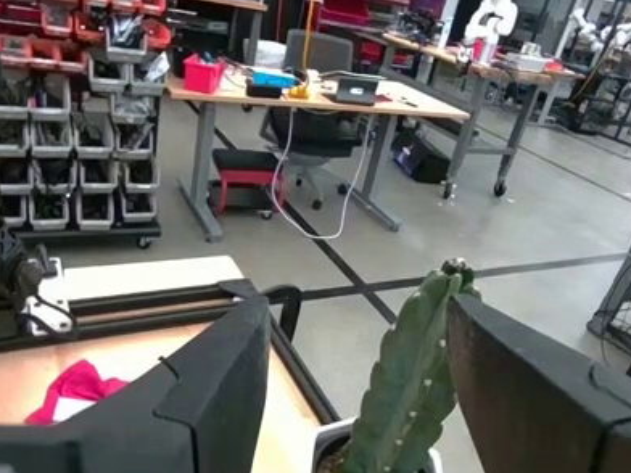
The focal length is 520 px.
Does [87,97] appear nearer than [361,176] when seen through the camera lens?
Yes

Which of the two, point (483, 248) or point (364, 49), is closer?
point (483, 248)

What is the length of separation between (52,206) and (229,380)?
2.434m

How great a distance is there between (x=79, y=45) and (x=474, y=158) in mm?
3738

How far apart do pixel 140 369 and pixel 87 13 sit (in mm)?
1774

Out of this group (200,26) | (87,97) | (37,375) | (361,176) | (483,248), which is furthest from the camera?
(200,26)

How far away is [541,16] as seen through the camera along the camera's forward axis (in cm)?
551.1

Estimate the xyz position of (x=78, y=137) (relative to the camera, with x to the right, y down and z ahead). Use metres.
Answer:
(-1.002, -0.417, 2.161)

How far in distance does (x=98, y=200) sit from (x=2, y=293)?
1804 mm

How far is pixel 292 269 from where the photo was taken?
258.5 cm

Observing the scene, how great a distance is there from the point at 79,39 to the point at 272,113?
127.1cm

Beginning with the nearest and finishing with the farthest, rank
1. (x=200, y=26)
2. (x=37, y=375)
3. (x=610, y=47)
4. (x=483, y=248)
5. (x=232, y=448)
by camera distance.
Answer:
(x=232, y=448), (x=37, y=375), (x=483, y=248), (x=200, y=26), (x=610, y=47)

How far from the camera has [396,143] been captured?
4.113m

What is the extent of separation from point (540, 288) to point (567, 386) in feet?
10.317

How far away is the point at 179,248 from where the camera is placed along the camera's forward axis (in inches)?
99.84

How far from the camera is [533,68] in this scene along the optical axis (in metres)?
3.784

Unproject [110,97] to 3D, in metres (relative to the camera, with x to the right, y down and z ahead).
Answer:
(-0.851, -0.577, 2.123)

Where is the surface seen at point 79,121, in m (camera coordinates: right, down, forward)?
(-0.996, -0.486, 2.161)

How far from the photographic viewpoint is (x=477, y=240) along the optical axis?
333.0 centimetres

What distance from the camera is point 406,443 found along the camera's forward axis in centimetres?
41.8

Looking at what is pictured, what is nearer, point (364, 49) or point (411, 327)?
point (411, 327)

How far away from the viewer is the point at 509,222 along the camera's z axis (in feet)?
12.054

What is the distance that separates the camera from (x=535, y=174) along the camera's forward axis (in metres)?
4.866
